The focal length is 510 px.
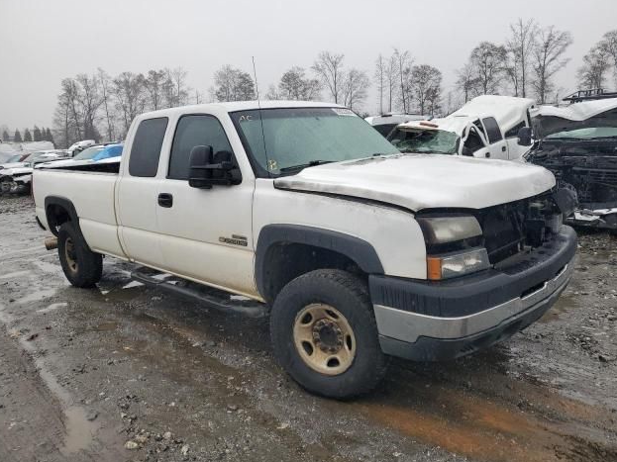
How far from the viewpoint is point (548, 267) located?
10.0ft

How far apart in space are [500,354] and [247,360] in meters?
1.93

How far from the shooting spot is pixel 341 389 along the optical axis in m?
3.15

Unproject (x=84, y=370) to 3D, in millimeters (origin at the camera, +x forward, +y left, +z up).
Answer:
(3904, 1713, -1068)

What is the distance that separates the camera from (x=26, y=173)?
2065 cm

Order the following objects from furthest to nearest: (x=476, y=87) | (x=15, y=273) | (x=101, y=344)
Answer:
(x=476, y=87) → (x=15, y=273) → (x=101, y=344)

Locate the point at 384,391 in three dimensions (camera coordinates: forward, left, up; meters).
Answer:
(3.39, -0.50, -1.06)

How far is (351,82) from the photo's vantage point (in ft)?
180

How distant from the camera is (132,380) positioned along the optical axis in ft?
12.1

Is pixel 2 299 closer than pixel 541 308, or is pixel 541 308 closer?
pixel 541 308

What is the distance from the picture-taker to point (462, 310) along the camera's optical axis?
2.61 m

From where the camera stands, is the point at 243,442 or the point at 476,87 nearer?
the point at 243,442

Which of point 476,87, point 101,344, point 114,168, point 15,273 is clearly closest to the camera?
point 101,344

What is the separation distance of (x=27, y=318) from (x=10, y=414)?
2.19m

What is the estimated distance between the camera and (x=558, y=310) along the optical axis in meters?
4.86

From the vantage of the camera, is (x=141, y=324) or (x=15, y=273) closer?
(x=141, y=324)

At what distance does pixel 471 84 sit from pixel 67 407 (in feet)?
185

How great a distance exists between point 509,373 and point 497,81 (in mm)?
55353

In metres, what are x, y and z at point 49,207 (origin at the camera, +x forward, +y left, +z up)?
(6.16, 3.14, 0.29)

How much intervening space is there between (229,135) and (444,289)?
201 cm

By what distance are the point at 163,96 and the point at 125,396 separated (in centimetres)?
6931

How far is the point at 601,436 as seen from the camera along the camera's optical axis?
9.19ft

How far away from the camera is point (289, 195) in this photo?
325 cm
